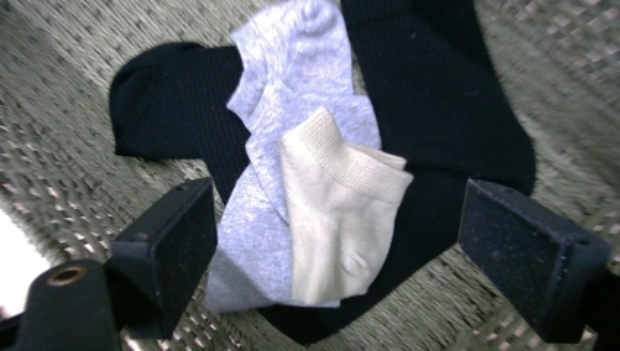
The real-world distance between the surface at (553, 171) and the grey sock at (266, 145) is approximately 16.1 cm.
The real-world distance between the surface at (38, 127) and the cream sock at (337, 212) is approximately 21.3 cm.
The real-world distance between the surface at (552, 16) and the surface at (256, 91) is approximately 16.0 cm.
